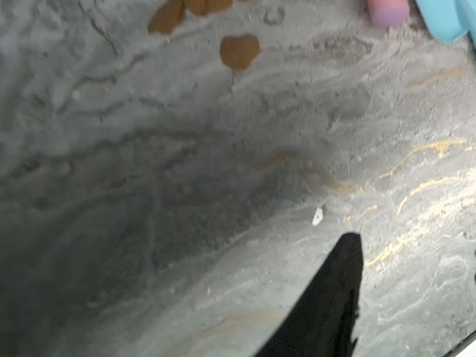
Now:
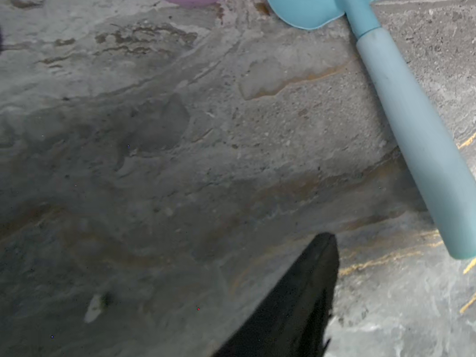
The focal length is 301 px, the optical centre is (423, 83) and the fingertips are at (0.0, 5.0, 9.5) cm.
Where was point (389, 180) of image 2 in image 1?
out of view
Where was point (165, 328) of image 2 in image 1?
[359, 232]
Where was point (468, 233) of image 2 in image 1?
out of view
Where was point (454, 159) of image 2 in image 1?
out of view
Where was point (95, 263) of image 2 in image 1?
[317, 189]
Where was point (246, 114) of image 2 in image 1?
[404, 97]
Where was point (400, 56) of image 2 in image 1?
out of view
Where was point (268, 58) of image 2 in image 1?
[417, 61]
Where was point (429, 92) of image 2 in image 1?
out of view
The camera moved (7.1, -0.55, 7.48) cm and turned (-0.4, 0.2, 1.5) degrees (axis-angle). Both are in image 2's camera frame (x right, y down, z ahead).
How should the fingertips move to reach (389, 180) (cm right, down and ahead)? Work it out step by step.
Same point in image 1: out of view, so can't triangulate
Depth by eye ≈ 15.2 cm
Right of the camera ≈ -1.7 cm
Down from the camera ≈ 4.6 cm
Offset = (right, down, depth) - fingertips = (-1.7, 4.6, 15.2) - (0.0, 5.0, 9.5) = (-1.7, -0.4, 5.7) cm
Between the fingers? no
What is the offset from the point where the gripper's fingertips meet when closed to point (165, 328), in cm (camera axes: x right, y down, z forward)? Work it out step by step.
Same point in image 1: (359, 232)
Lens distortion: small
Corrected for the turn = (359, 232) rotated by (0.4, -0.2, -1.5) degrees = (362, 231)
Disparity in x = 362 - 165 = 197 px
Pixels from centre = 362 - 423 = -61 px
Depth = (focal length × move right - pixels from centre × move ahead) / disparity = (301 × 7.1 - (-61) × 7.48) / 197 = (2137.1 - (-456.28)) / 197 = 2593.38 / 197 = 13.2 cm
Right of the camera ≈ -11.3 cm
Down from the camera ≈ 10.1 cm
Offset = (right, down, depth) - fingertips = (-11.3, 10.1, 13.2) - (0.0, 5.0, 9.5) = (-11.3, 5.1, 3.7) cm
Between the fingers? no
